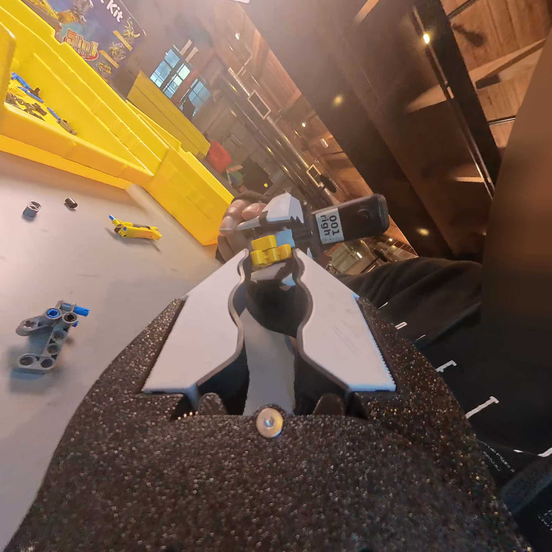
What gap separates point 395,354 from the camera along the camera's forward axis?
0.237 feet

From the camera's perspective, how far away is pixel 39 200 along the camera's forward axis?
22.5 centimetres

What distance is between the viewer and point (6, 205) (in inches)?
7.55

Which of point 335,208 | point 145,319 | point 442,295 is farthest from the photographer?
point 442,295

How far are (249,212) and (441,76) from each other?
348.3 centimetres

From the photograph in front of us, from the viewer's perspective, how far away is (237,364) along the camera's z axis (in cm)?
7.0

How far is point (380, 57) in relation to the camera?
9.683ft

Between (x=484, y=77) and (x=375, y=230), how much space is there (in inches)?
134.01

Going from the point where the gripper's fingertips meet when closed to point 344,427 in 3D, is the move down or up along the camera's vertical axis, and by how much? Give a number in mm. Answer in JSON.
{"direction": "down", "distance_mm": 48}

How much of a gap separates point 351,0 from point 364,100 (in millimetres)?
1003

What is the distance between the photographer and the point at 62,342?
0.135 metres

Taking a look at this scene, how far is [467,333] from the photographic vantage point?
0.836 feet

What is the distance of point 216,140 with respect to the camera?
4914 millimetres

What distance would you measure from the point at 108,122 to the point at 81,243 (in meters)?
0.291

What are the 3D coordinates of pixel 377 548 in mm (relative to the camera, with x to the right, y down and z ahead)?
(16, 43, 37)

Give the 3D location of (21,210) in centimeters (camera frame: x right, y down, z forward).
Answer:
(-21.9, -5.7, 19.9)

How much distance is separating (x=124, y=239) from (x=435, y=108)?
413.9 centimetres

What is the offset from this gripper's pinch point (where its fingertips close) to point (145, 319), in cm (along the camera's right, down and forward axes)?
(-12.1, 5.5, 6.2)

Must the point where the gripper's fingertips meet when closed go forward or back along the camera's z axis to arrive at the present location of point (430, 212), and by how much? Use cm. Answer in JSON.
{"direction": "forward", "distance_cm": 391.0}

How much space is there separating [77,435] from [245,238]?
21.0 centimetres

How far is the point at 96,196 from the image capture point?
30.9 centimetres

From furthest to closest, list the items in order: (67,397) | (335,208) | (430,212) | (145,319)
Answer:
(430,212), (335,208), (145,319), (67,397)

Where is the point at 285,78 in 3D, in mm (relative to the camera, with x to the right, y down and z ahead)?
(192, -3811, 4472)

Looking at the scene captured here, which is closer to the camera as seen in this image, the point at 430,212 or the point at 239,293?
the point at 239,293

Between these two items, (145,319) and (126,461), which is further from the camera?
(145,319)

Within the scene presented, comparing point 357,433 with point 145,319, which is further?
point 145,319

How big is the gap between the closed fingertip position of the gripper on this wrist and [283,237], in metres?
0.012
